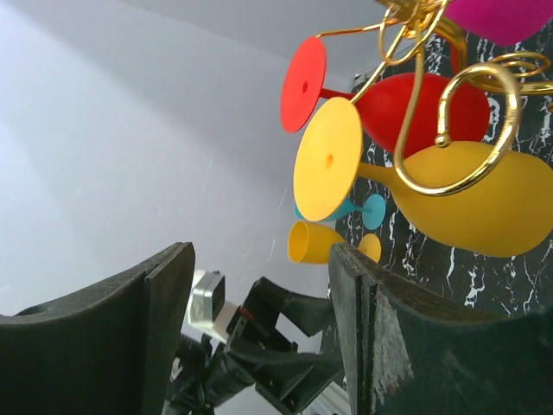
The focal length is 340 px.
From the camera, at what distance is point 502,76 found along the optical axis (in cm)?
11.5

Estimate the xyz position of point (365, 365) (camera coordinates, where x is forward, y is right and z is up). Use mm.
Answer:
(96, 25, -44)

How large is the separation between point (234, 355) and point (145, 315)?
0.867 feet

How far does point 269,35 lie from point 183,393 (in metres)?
0.719

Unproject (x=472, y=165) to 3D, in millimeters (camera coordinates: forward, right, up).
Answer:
(215, 125, 29)

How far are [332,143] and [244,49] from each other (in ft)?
2.282

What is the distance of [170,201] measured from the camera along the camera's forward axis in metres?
0.737

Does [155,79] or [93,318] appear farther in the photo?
[155,79]

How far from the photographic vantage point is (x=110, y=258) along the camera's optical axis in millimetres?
693

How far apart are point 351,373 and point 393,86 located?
0.243 metres

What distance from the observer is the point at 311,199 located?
0.213 m

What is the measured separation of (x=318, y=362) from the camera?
0.328m

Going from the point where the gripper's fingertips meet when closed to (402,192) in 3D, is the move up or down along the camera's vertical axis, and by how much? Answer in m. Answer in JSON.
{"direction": "up", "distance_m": 0.029}

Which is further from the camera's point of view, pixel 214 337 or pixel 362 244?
pixel 362 244

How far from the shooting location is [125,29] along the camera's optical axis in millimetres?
706

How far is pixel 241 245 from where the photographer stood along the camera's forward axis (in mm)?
792

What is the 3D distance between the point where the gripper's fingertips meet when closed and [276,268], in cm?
68.4

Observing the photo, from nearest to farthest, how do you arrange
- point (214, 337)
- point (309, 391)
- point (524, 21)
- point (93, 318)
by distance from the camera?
point (93, 318) < point (524, 21) < point (309, 391) < point (214, 337)

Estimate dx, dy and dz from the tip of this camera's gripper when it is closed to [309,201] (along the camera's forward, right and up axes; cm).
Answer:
(6.5, 2.9, 2.3)

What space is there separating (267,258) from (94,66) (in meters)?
0.551

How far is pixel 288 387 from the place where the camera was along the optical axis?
13.25 inches

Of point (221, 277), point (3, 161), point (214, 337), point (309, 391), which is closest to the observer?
point (309, 391)

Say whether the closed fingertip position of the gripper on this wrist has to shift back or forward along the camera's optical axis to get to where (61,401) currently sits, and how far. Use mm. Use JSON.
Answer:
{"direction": "back", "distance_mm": 88}

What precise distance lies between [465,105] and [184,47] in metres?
0.651

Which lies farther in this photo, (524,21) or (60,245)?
(60,245)

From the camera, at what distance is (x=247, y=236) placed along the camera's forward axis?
79.8 cm

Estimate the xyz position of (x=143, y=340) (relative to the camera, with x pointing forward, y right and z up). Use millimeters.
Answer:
(91, -36, -35)
